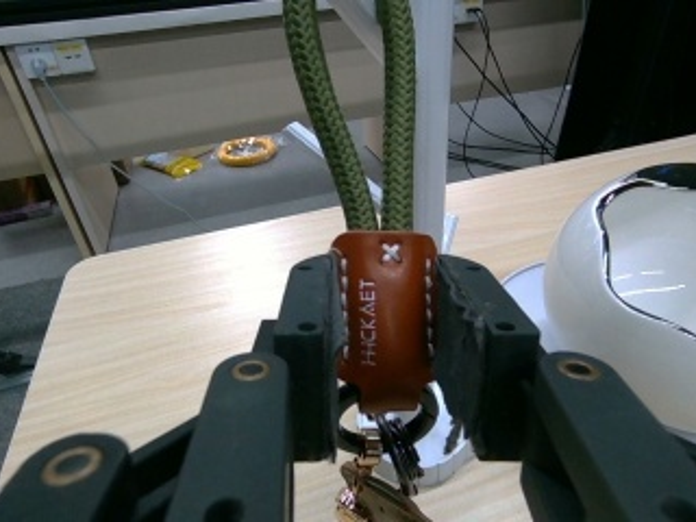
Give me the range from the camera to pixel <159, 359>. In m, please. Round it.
Pixel <159, 359> sits about 0.31 meters away.

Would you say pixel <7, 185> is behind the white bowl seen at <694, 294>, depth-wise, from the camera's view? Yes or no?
Yes

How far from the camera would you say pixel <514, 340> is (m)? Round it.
Estimated at 0.07 meters.

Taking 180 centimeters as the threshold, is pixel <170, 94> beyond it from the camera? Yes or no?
No

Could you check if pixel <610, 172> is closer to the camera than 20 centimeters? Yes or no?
No

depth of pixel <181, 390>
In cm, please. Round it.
Depth: 29 centimeters.

